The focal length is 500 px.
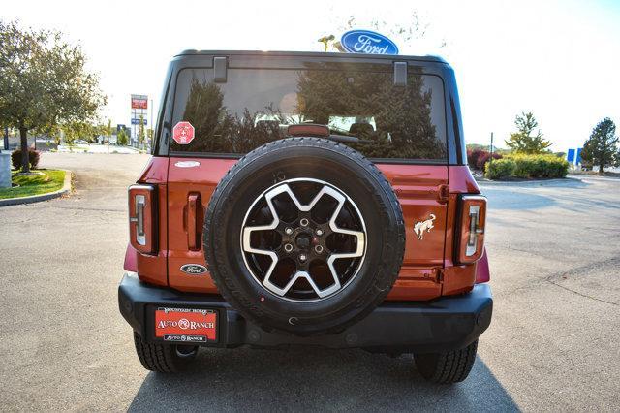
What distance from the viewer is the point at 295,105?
2.84 m

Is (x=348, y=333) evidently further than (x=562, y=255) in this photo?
No

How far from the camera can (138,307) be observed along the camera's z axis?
2699 millimetres

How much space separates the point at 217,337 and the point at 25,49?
22325 millimetres

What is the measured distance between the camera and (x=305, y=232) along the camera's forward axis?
241 cm

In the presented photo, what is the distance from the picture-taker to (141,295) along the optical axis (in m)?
2.74

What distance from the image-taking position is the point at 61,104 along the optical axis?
20.9 m

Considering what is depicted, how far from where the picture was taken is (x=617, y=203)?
17844 millimetres

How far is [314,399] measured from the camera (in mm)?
2967

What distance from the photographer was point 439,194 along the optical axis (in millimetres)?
2691

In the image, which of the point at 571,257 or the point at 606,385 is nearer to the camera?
the point at 606,385

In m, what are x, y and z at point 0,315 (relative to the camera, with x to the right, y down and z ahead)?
(-2.66, 0.94, 4.32)

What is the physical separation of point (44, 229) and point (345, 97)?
7720mm

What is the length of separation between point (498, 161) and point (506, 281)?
85.8 feet

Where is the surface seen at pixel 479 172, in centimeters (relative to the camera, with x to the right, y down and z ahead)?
(1184, -241, 3528)

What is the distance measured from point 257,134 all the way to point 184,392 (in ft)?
5.25

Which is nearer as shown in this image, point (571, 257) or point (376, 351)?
point (376, 351)

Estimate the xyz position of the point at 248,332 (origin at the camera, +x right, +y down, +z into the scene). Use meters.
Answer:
(-0.32, 0.65, 2.61)

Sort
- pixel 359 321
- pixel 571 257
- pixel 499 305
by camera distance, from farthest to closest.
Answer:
pixel 571 257
pixel 499 305
pixel 359 321

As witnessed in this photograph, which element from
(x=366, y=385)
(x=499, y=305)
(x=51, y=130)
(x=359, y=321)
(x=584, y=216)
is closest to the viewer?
(x=359, y=321)

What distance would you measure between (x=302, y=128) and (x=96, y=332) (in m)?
2.56

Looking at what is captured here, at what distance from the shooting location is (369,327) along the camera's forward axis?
8.53 feet

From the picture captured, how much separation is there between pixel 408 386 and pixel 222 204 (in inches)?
69.6
